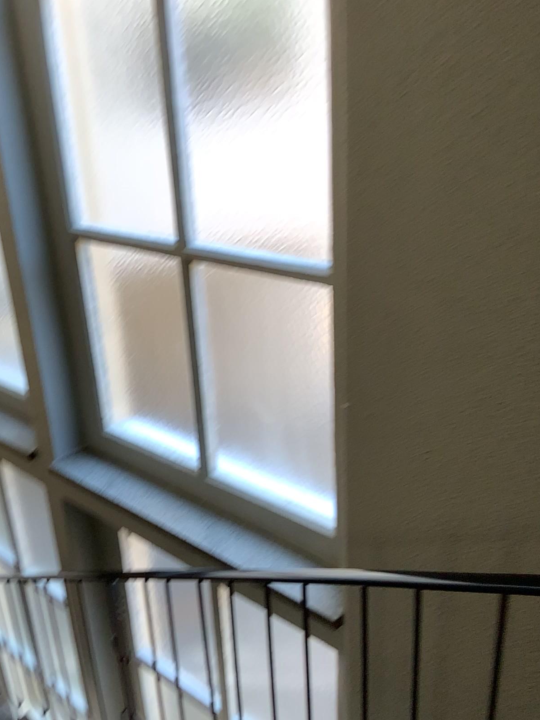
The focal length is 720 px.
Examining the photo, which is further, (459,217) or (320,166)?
(320,166)

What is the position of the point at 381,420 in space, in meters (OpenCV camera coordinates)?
(0.27, 0.15, 1.75)

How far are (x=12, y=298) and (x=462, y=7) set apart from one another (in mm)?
2151

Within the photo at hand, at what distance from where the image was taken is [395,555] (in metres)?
1.86

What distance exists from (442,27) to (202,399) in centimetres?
158

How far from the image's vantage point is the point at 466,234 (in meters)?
1.45

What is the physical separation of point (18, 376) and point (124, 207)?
1272 mm

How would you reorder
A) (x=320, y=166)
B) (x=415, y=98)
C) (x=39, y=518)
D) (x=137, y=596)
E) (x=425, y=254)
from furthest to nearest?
(x=39, y=518) > (x=137, y=596) > (x=320, y=166) > (x=425, y=254) > (x=415, y=98)

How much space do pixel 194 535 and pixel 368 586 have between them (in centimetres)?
82

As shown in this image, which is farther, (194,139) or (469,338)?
(194,139)

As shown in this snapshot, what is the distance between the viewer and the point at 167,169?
238 centimetres

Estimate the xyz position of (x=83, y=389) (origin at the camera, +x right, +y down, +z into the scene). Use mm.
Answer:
(-789, 126, 3034)

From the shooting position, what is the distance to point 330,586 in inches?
80.7

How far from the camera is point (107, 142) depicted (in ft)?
8.83

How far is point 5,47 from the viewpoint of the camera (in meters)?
2.61

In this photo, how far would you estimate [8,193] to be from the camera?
2746mm

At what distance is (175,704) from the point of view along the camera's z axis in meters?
2.58

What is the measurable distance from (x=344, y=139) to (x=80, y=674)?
2718 mm

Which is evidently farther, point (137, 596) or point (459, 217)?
point (137, 596)

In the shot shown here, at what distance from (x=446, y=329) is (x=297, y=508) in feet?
3.99

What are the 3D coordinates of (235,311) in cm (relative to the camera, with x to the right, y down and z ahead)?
(-11, -16, 236)

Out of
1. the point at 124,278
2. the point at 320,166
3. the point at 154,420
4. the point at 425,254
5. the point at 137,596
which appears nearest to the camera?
the point at 425,254

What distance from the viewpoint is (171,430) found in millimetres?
3050
